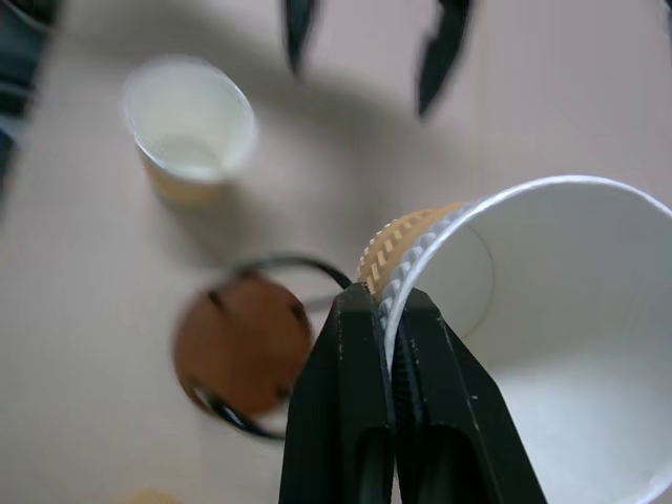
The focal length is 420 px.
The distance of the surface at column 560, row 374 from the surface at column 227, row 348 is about 23.4 cm.
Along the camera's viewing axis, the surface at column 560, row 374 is 12.0 cm out.
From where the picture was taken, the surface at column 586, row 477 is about 9.7 cm away.
